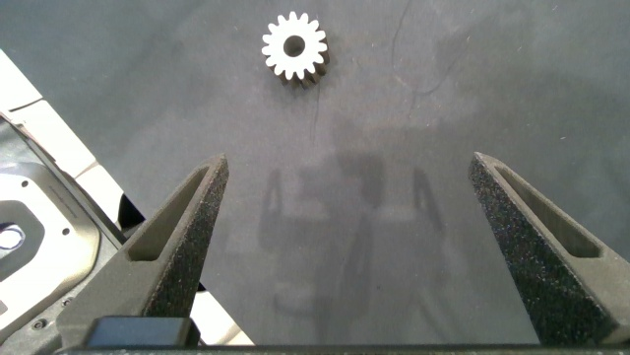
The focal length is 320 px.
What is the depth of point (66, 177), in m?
0.325
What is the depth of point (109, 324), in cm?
6.1
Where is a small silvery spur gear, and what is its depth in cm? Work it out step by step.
Location: (296, 48)
Edges: (264, 54), (326, 45)
Apparent size = √((326 − 264)² + (54 − 45)²) = 63 px
Physical size ≈ 4.0 cm
Distance from the camera = focal length × physical size ÷ apparent size = 320 × 4.0 ÷ 63 = 20.3 cm
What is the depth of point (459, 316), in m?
0.222
